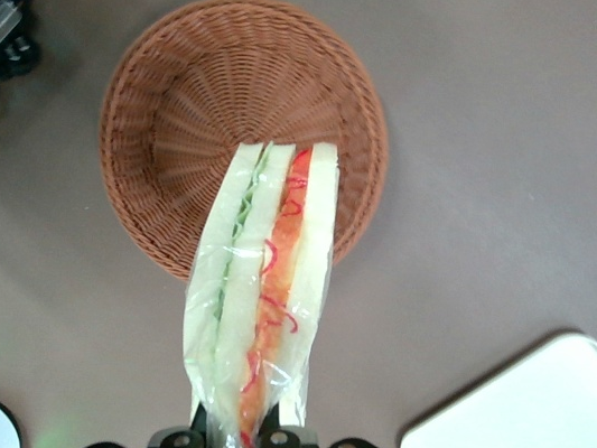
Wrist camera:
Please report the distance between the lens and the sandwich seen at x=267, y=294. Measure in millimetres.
~143 mm.
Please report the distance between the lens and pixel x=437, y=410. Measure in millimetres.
~519 mm.
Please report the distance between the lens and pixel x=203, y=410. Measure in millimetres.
~128 mm.
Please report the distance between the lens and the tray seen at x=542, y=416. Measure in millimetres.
~502 mm.
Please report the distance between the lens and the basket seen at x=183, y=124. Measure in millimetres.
~468 mm.
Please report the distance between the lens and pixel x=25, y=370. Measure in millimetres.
~589 mm.
